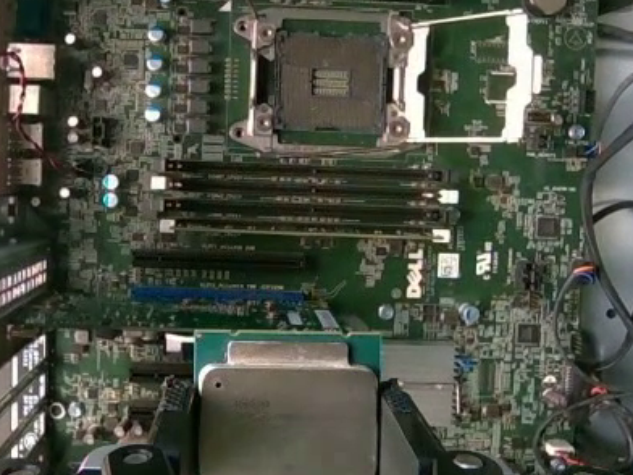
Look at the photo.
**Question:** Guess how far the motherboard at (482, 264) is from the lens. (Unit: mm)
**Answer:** 358

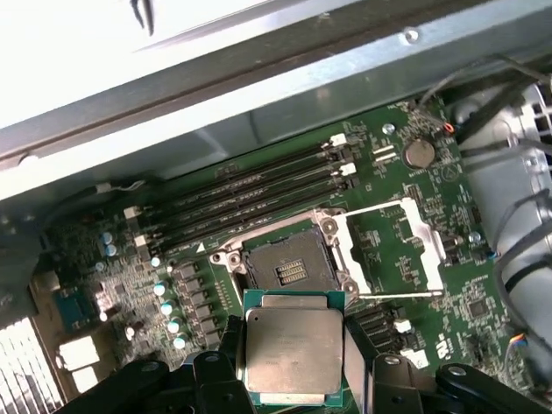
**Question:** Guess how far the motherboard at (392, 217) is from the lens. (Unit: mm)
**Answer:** 252

